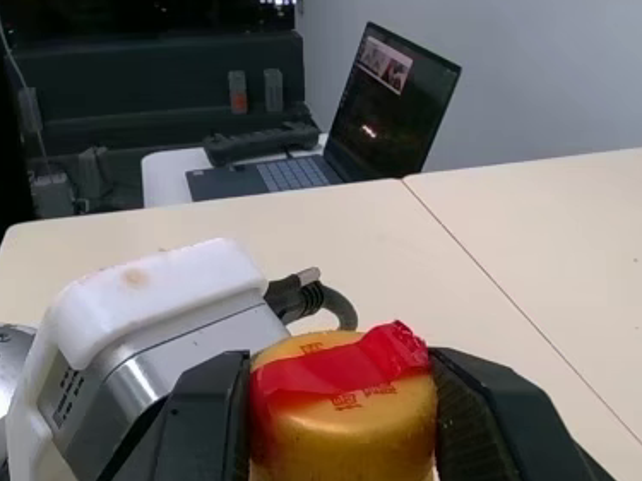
1. Seen from the camera, which is farther off, the spot at pixel <127, 320> or the spot at pixel <329, 146>?
The spot at pixel <329, 146>, I'd say.
2. Where along the depth axis is the spot at pixel <334, 144>, counting from the camera in cm?
I'd estimate 114.1 cm.
3. Compare the spot at pixel <158, 180> with the spot at pixel <190, 300>: which one is closer to the camera?
The nearer one is the spot at pixel <190, 300>.
4. Say the depth of the spot at pixel <226, 307>. (Unit: cm)
13.5 cm, roughly.
5. Judging from the image, how far is the spot at pixel <389, 452> from the spot at pixel <329, 146> in cm?
Around 109.4 cm.
6. Let me know the depth of the spot at pixel <389, 452>. (Unit: cm)
8.4 cm.
